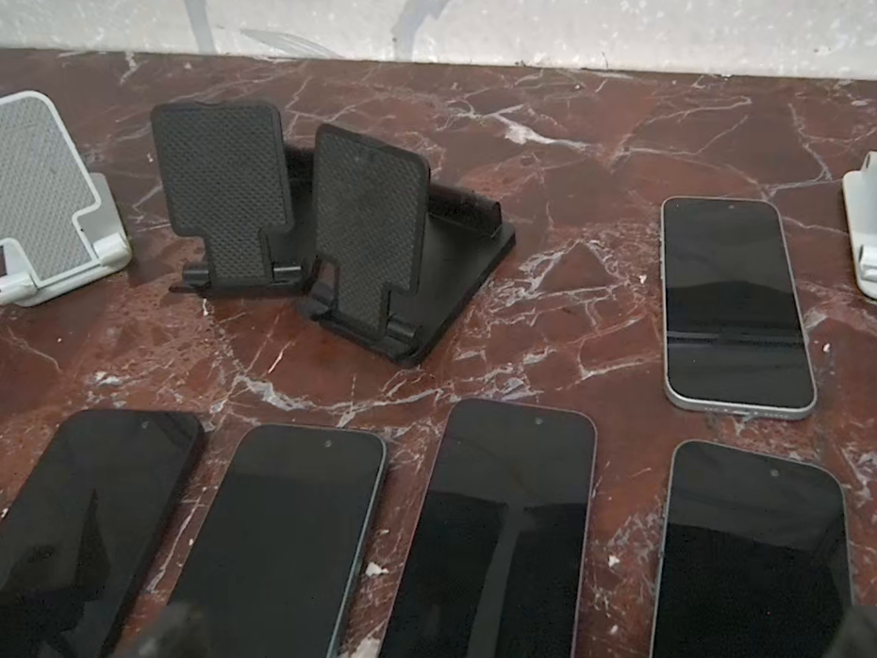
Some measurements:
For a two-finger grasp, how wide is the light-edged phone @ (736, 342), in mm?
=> Around 72 mm
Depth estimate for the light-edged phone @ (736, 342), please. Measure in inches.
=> Around 12.9 in
